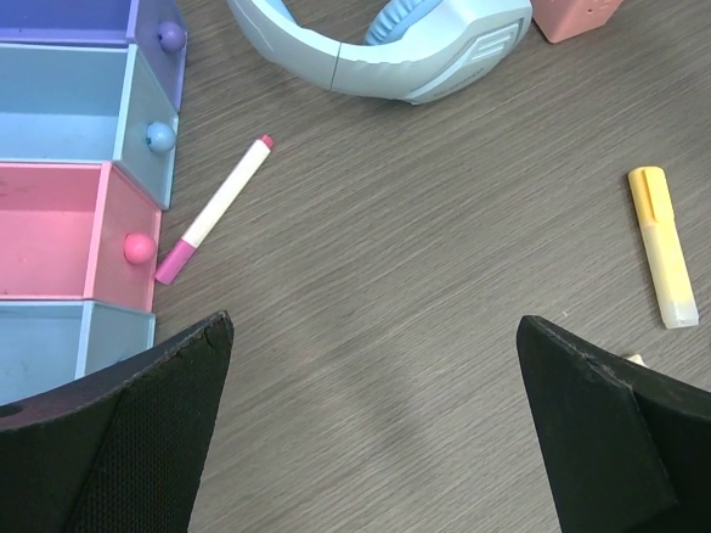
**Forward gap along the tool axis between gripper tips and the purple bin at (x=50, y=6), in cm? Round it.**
~27cm.

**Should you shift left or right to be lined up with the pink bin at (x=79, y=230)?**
Left.

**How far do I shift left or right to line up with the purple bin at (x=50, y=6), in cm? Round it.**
Left 23cm.

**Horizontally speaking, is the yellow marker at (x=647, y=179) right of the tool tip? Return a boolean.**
True

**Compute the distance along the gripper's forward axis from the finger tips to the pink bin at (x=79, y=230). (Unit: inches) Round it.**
~5in.

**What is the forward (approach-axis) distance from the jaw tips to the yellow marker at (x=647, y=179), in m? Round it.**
~0.18m.

